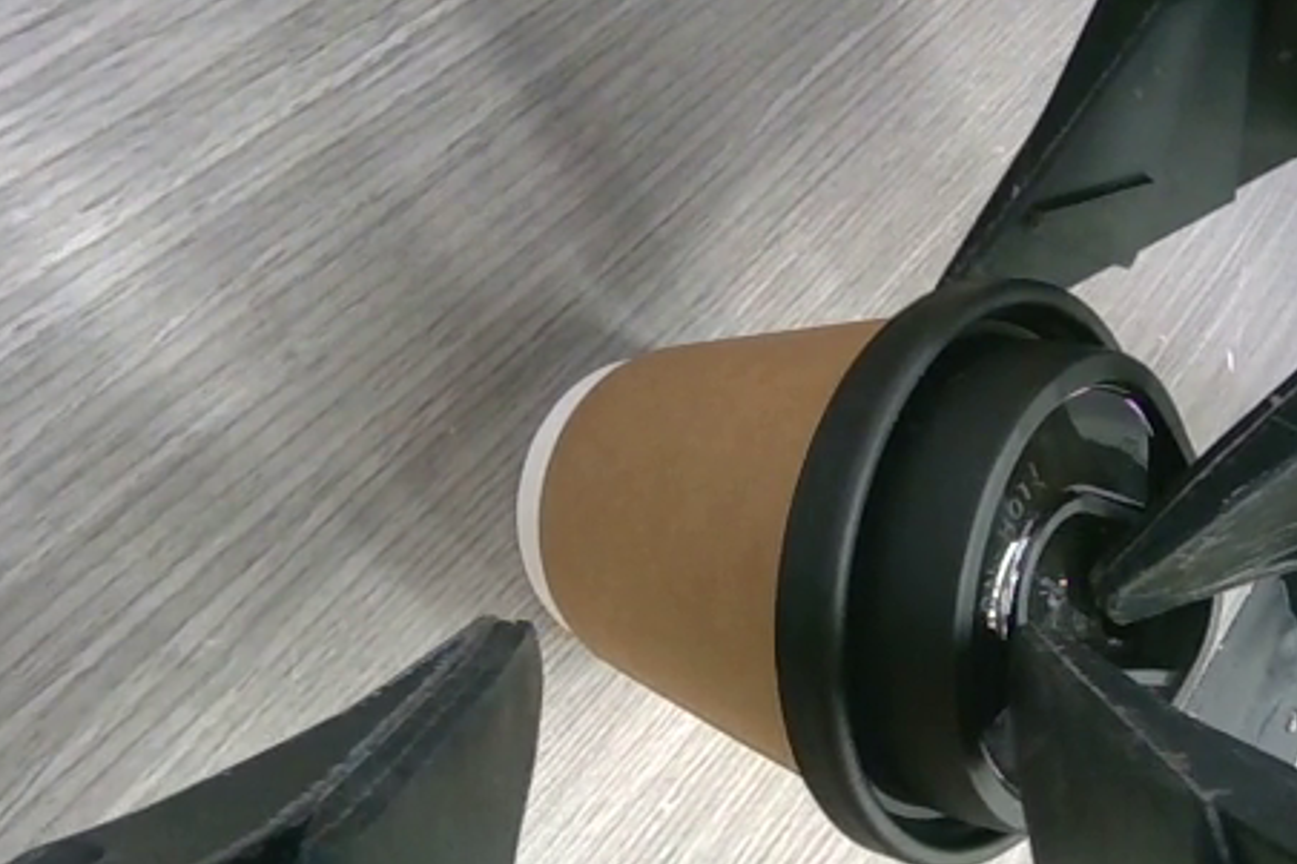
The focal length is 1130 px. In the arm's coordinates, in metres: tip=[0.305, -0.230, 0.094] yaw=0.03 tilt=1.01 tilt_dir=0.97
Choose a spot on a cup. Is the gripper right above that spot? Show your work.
Cup: pixel (692, 549)
Spot straight below the gripper: (769, 646)
Offset right in the picture ≈ 0.002 m
Offset up in the picture ≈ 0.010 m
Picture right, in the arm's axes = (cos(yaw), sin(yaw)) = (cos(0.03), sin(0.03)) = (1.000, 0.030)
Picture up, in the arm's axes = (-sin(yaw), cos(yaw)) = (-0.030, 1.000)
Move = offset right × picture right + offset up × picture up = 0.002 × (1.000, 0.030) + 0.010 × (-0.030, 1.000) = (0.002, 0.010) m
Target = tip + move = (0.305, -0.230) + (0.002, 0.010) = (0.307, -0.220) m
Distance to move = √(0.002² + 0.010²) = 0.010 m
Lined up (within 0.02 m)? 0.010 < 0.02, so yes
